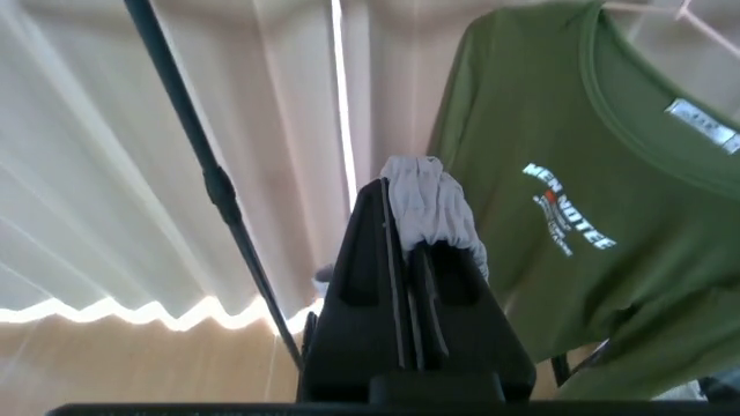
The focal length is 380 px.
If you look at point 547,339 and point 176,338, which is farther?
point 176,338

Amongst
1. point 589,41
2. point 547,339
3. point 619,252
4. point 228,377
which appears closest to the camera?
point 589,41

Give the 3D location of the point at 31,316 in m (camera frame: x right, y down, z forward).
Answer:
(-1.073, 0.348, 1.217)

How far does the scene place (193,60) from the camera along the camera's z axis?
1.627ft

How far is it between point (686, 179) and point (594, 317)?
30.8cm

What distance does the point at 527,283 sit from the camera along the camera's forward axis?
24.23 inches

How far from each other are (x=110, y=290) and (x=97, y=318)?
290 millimetres

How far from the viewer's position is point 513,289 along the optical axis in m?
0.668

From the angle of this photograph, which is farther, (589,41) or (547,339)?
(547,339)

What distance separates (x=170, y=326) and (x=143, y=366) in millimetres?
132

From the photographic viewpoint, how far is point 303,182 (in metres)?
0.779

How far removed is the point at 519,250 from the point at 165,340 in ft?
3.645

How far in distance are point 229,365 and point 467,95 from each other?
1.032 m

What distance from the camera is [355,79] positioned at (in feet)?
1.716

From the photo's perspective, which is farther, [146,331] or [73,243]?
[146,331]

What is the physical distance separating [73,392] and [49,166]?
32.92 inches

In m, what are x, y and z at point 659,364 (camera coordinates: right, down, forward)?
(0.358, 0.190, 0.452)

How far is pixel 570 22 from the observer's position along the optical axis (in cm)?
29.1

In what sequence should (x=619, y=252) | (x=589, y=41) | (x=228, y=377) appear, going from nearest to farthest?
(x=589, y=41), (x=619, y=252), (x=228, y=377)

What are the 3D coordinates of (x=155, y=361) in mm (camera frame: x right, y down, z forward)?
(-642, 470, 1155)

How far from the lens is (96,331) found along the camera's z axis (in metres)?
1.223

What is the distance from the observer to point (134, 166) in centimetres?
66.1

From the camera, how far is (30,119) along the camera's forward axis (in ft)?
1.856
